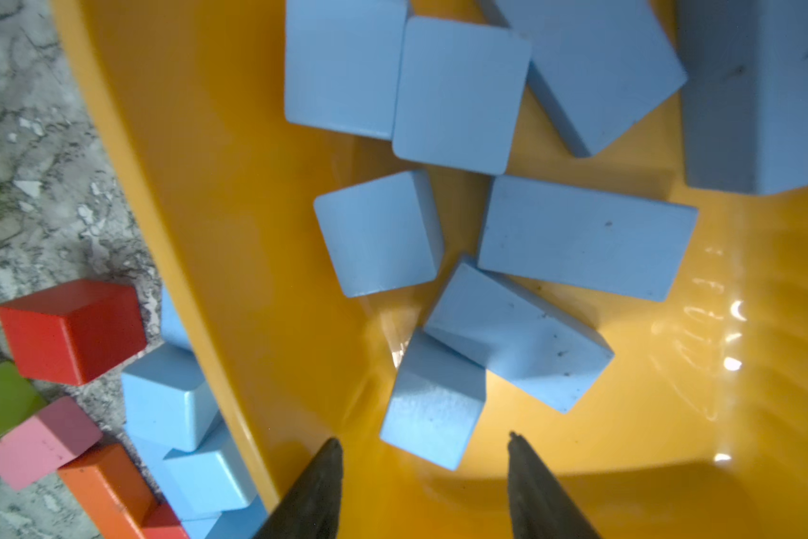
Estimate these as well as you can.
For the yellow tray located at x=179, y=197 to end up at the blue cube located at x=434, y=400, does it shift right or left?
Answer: Right
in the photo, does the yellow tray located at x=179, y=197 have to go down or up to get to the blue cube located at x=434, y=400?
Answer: Down
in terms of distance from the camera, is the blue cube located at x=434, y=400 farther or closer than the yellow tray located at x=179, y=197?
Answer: Farther
